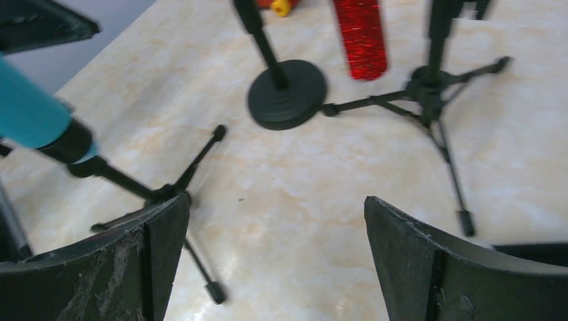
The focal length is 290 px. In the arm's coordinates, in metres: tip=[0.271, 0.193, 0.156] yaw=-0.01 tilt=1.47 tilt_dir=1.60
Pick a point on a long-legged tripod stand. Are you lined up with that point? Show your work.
Long-legged tripod stand: pixel (431, 81)
Where the gripper would land if lowered vertically: (327, 269)
Error right in the image ≈ 0.112 m
Error up in the image ≈ 0.120 m
Image right, in the arm's axes = (cos(yaw), sin(yaw)) = (cos(-0.01), sin(-0.01)) = (1.000, -0.010)
Image up, in the arm's axes = (-sin(yaw), cos(yaw)) = (0.010, 1.000)
Move = error right * image right + error up * image up = 0.112 * (1.000, -0.010) + 0.120 * (0.010, 1.000) = (0.113, 0.119) m
New position = tip + move = (0.271, 0.193) + (0.113, 0.119) = (0.384, 0.312) m
Distance to move = sqrt(0.113^2 + 0.119^2) = 0.164 m
Lined up (within 0.02 m)? 0.164 >= 0.02, so no
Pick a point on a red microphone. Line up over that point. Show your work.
Red microphone: pixel (358, 13)
Where the gripper would land if lowered vertically: (327, 269)
Error right in the image ≈ 0.063 m
Error up in the image ≈ 0.161 m
Image right, in the arm's axes = (cos(yaw), sin(yaw)) = (cos(-0.01), sin(-0.01)) = (1.000, -0.010)
Image up, in the arm's axes = (-sin(yaw), cos(yaw)) = (0.010, 1.000)
Move = error right * image right + error up * image up = 0.063 * (1.000, -0.010) + 0.161 * (0.010, 1.000) = (0.065, 0.160) m
New position = tip + move = (0.271, 0.193) + (0.065, 0.160) = (0.336, 0.353) m
Distance to move = sqrt(0.065^2 + 0.160^2) = 0.173 m
Already lined up (within 0.02 m)? 0.173 >= 0.02, so no
